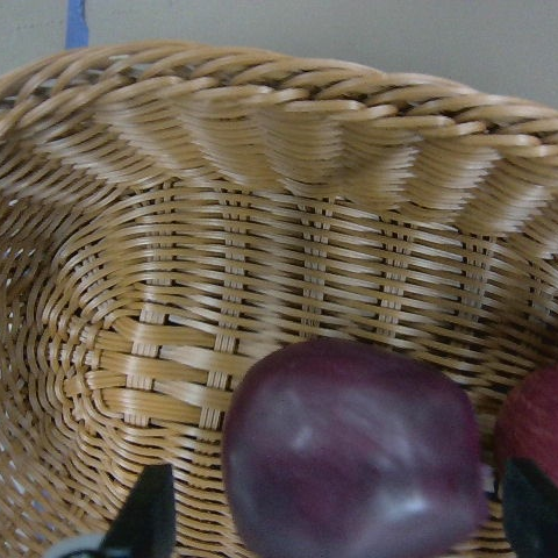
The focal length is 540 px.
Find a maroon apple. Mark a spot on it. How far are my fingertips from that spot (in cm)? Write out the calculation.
Where the fingertips would meet: at (335, 473), depth ≈ 16.0 cm
Maroon apple: at (351, 467), depth ≈ 16.7 cm
Ahead = object depth - fingertip depth = 16.7 - 16.0 = 0.7 cm
Right of the fingertips ≈ 0.6 cm
Down from the fingertips ≈ 0.1 cm
Distance = √(ahead² + right² + down²) = √(0.7² + 0.6² + 0.1²) = 0.9 cm
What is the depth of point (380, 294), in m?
0.221
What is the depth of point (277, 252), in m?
0.223
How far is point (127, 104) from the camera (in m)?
0.168
